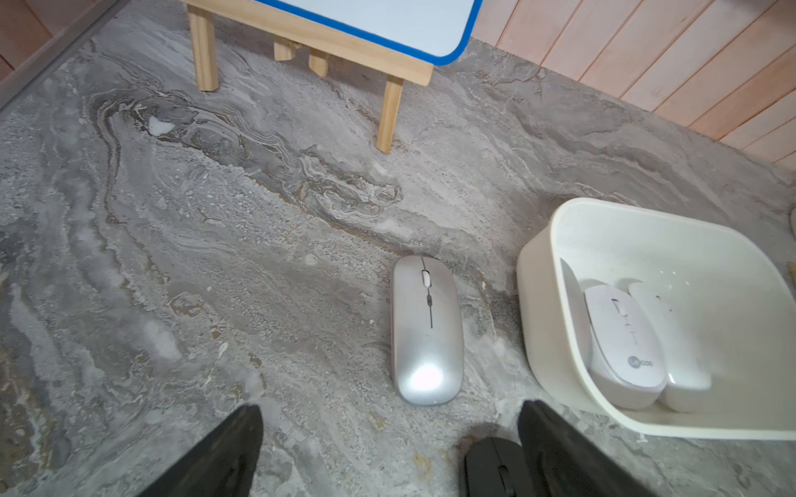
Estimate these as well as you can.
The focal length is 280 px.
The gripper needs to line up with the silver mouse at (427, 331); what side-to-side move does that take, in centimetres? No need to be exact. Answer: It's 3 cm right.
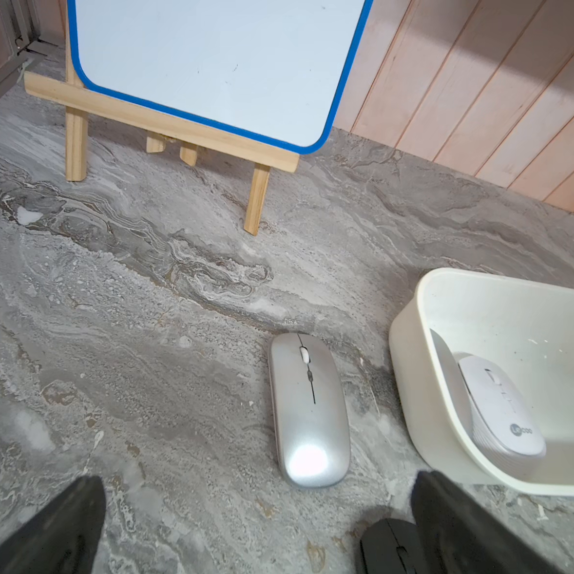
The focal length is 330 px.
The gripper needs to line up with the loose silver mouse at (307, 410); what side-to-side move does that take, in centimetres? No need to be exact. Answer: It's 3 cm right.
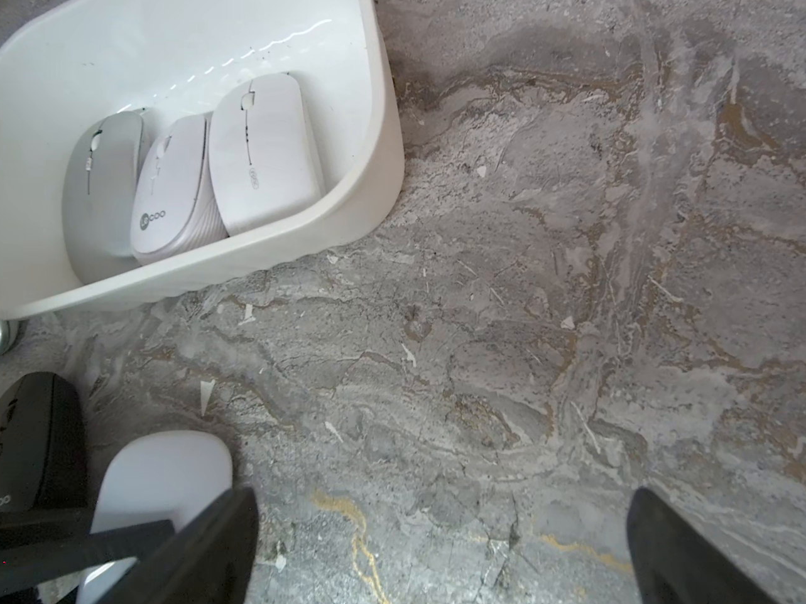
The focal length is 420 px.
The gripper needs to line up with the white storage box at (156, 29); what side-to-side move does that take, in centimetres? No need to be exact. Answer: It's 18 cm left.
